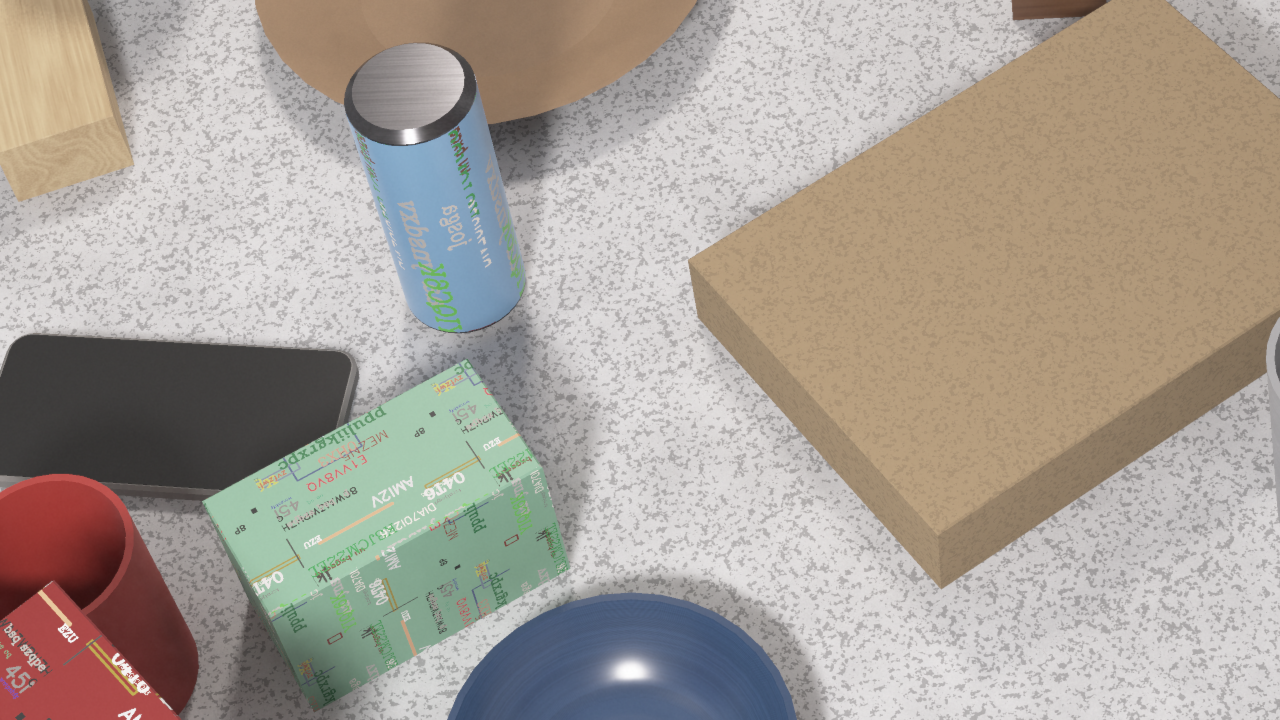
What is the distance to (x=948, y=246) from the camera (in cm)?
109.7

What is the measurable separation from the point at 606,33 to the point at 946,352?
10.29 inches

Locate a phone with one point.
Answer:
[163,410]

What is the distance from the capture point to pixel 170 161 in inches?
48.50

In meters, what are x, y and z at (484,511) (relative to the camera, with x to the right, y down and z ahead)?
(-0.059, 0.057, 1.019)

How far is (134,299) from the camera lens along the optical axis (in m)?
1.19

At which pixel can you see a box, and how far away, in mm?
(391, 533), 1009 mm

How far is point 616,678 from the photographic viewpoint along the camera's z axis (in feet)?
3.41

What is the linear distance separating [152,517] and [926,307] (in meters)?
0.33

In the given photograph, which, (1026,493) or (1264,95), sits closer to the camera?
(1026,493)

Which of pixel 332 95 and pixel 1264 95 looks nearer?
pixel 1264 95

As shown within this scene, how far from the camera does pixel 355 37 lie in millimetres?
1253

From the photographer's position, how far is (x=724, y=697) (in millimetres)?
1025

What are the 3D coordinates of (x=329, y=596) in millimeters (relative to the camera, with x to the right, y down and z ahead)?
(-116, 88, 1005)

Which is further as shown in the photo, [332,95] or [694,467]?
[332,95]

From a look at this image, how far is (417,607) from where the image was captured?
3.416 ft

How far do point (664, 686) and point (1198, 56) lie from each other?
35.6cm

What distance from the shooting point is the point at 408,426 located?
1036mm

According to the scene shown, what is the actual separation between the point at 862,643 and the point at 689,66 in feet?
1.02
